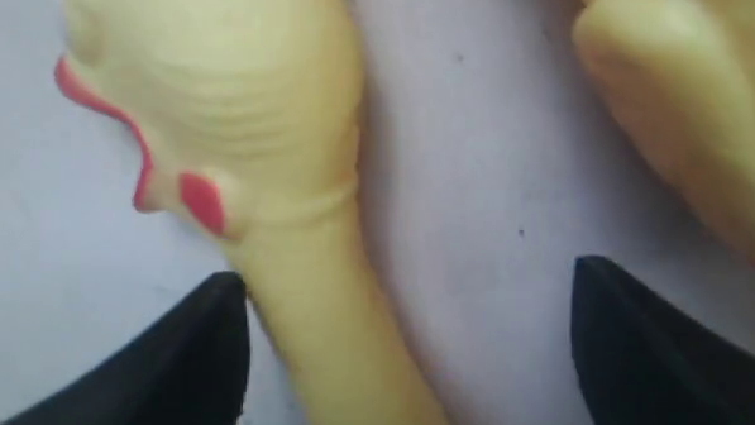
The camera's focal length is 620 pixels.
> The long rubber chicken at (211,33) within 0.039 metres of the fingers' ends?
No
